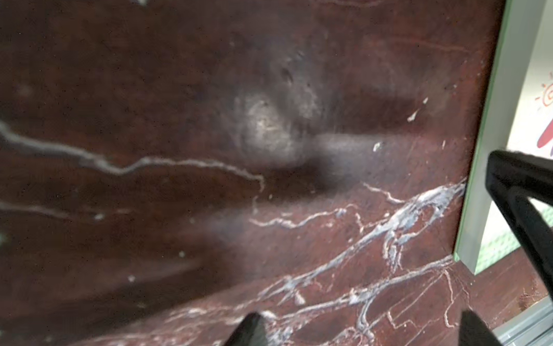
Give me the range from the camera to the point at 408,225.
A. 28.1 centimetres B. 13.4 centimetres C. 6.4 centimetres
B. 13.4 centimetres
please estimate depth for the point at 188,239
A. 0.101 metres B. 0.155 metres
A. 0.101 metres
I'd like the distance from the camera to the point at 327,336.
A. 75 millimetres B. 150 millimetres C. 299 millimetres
B. 150 millimetres
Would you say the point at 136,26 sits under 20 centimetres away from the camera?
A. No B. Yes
B. Yes
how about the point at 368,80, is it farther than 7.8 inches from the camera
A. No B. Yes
A. No
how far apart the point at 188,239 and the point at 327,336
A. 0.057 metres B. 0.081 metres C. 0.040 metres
B. 0.081 metres
